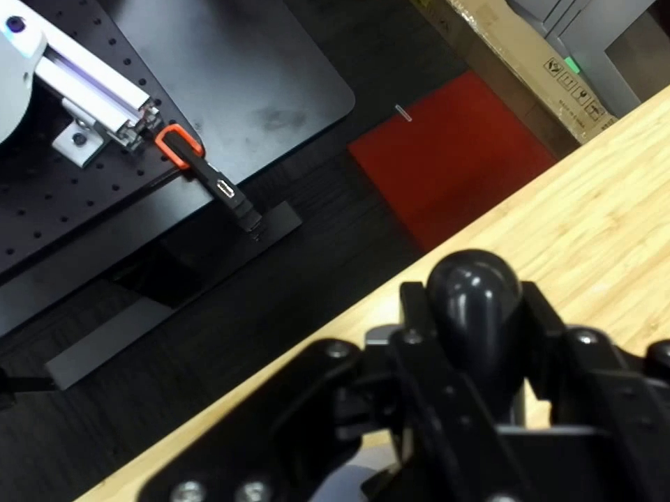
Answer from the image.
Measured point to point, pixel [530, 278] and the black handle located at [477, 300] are 0.21 m apart.
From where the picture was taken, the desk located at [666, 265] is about 0.35 m away.
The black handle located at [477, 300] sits 0.15 m from the camera.
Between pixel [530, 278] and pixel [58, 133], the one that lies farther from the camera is pixel [58, 133].
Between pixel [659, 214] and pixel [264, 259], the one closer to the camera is pixel [659, 214].
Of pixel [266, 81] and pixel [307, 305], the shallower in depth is pixel [266, 81].
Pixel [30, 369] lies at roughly 1.24 m from the camera.
